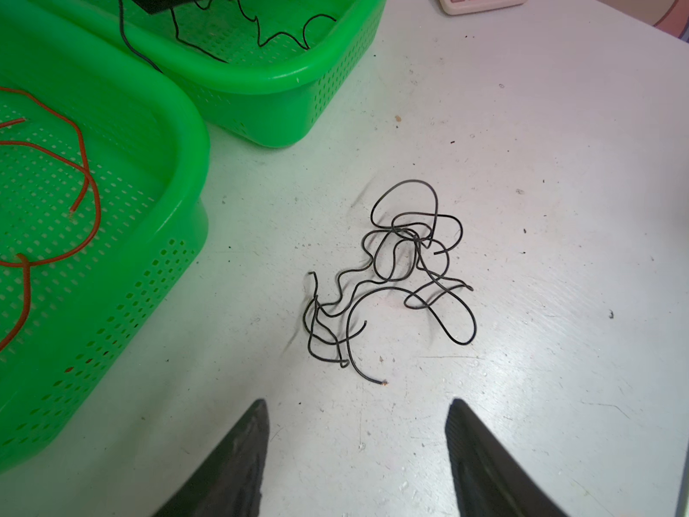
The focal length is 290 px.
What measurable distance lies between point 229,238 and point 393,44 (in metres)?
0.270

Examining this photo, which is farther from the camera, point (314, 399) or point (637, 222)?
point (637, 222)

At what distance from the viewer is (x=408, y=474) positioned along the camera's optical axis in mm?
197

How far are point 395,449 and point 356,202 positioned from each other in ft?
0.599

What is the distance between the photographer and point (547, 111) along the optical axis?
0.971 ft

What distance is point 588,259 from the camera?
0.808 ft

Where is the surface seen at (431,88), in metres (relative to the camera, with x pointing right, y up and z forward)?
(0.094, 0.170, 0.302)

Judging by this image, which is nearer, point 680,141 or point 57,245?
point 57,245

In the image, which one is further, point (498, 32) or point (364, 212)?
point (498, 32)

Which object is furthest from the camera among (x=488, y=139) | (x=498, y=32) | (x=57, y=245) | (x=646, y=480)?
(x=498, y=32)

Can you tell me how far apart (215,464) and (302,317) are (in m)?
0.157

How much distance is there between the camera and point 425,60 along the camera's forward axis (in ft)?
1.034

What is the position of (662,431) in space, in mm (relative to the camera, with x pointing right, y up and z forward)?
(238, -121, 206)

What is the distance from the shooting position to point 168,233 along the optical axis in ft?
0.488

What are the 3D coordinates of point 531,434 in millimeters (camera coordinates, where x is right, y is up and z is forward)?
(136, -119, 205)

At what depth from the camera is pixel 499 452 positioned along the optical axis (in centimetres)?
6.7

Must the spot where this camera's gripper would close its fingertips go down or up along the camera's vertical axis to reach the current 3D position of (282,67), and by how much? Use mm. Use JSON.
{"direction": "up", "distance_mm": 155}

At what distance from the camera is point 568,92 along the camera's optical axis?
12.00 inches

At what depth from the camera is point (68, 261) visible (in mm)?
234

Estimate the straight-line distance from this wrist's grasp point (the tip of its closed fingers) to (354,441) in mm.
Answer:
129

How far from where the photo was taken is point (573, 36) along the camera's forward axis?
0.332 m

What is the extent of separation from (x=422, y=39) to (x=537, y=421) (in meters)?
0.370

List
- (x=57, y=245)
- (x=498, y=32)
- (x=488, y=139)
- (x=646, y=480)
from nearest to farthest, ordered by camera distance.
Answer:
1. (x=646, y=480)
2. (x=57, y=245)
3. (x=488, y=139)
4. (x=498, y=32)

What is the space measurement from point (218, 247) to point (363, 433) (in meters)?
0.175

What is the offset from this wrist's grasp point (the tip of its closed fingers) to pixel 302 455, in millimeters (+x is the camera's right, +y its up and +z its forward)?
(-32, -76, 106)

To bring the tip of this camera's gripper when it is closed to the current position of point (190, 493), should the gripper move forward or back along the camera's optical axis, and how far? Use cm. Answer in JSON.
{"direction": "back", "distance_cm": 3.1}

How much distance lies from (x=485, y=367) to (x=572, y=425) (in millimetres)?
71
